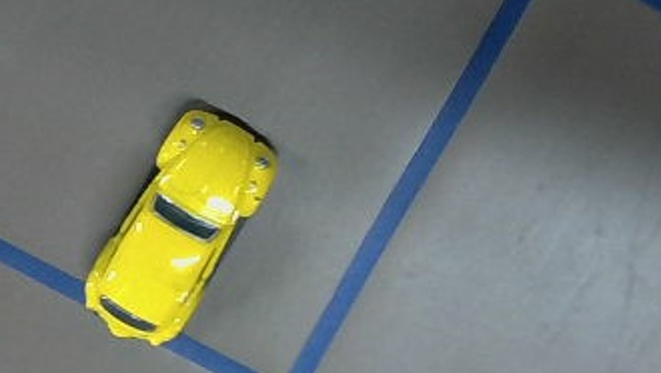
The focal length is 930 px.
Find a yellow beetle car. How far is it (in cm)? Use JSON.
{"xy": [215, 169], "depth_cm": 36.5}
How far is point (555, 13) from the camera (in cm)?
37.6
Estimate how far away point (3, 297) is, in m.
0.40
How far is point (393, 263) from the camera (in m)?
0.40
